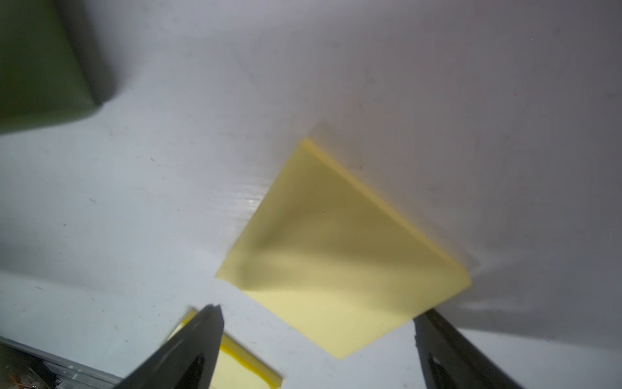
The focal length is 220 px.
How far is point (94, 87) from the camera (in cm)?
8.5
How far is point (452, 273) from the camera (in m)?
0.082
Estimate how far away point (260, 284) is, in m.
0.109
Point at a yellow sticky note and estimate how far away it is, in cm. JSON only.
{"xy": [327, 257], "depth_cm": 9.1}
